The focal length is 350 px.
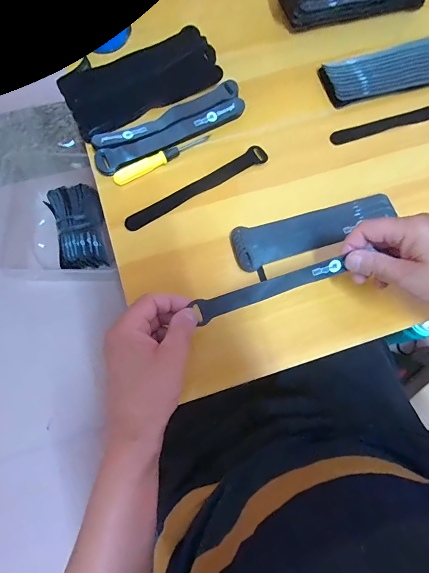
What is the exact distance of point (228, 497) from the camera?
16.60 inches

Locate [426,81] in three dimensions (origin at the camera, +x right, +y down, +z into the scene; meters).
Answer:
(0.286, -0.277, 0.476)

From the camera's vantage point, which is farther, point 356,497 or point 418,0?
point 418,0

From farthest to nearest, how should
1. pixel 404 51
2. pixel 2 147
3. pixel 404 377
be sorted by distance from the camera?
1. pixel 2 147
2. pixel 404 377
3. pixel 404 51

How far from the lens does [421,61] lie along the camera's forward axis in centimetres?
48.3

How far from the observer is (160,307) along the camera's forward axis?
0.328 m

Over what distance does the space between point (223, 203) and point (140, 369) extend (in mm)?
235

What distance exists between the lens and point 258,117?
46.6cm

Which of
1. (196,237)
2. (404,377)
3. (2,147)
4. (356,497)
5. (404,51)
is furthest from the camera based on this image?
(2,147)

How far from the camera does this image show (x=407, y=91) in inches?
18.66

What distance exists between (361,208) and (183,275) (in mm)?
232

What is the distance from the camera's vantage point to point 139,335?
0.983ft

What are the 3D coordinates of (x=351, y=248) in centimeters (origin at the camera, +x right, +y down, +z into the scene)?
(13.7, -3.8, 35.2)

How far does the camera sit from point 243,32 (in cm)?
53.5

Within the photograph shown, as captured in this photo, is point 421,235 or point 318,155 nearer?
point 421,235

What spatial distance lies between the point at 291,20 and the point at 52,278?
0.799 meters

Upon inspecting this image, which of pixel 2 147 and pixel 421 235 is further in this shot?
pixel 2 147

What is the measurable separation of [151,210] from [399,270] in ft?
0.921

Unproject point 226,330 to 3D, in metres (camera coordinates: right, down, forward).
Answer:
(0.014, 0.052, 0.416)

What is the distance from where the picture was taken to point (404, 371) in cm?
74.2

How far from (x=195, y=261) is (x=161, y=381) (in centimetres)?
17.0

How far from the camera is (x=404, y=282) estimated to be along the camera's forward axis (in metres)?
0.315

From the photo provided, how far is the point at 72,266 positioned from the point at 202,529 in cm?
63.8
